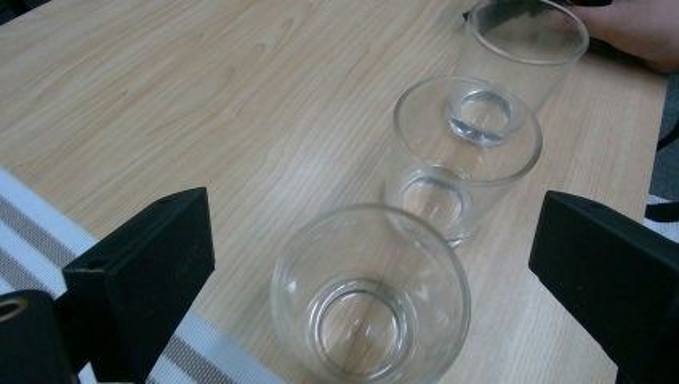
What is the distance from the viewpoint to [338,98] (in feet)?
0.997

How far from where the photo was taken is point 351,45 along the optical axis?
34.3cm

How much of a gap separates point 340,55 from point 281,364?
271 mm

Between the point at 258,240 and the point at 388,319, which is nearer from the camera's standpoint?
the point at 388,319

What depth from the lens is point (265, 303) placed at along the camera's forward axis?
20.9cm

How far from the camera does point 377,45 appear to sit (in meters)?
0.343

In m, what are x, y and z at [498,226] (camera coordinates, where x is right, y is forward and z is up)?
(0.109, 0.237, -0.023)

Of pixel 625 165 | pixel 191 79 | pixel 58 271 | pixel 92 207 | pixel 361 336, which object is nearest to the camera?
pixel 361 336

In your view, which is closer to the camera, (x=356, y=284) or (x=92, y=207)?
(x=356, y=284)

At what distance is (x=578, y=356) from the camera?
0.194 metres

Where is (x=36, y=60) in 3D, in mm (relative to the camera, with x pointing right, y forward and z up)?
(-293, 333, 128)

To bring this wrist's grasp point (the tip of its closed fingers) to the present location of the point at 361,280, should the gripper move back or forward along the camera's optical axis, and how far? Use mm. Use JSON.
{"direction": "forward", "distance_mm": 96}

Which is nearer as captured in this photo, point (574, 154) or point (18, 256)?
point (18, 256)

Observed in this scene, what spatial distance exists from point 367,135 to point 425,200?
0.114 meters

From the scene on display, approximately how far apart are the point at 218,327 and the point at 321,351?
6.2 centimetres

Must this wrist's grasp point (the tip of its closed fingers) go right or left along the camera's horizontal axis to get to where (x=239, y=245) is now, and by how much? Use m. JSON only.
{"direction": "left", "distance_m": 0.076}

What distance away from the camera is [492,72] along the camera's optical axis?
21.9 cm

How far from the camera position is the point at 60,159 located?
0.268 m

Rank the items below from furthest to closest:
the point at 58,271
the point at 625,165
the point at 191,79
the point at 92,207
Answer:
the point at 191,79 > the point at 625,165 > the point at 92,207 > the point at 58,271

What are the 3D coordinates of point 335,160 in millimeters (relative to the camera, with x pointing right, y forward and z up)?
(-3, 267, 24)

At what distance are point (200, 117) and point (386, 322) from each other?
0.219 meters

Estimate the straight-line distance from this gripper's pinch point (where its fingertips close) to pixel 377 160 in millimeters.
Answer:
158

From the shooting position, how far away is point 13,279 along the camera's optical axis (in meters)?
0.216

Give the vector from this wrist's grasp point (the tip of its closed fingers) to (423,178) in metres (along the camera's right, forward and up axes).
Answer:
(0.031, 0.053, 0.014)

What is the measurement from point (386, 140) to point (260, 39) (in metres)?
0.178

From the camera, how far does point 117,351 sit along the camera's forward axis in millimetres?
61

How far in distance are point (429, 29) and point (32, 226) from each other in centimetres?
37.9
